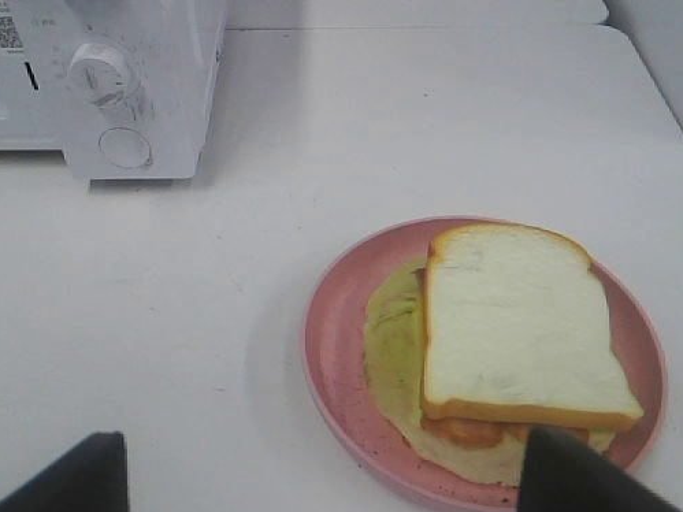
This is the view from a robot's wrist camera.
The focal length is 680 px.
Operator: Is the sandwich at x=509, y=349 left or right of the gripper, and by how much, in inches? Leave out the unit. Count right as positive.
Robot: 4.2
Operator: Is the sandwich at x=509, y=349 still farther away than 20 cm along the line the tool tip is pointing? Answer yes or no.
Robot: yes
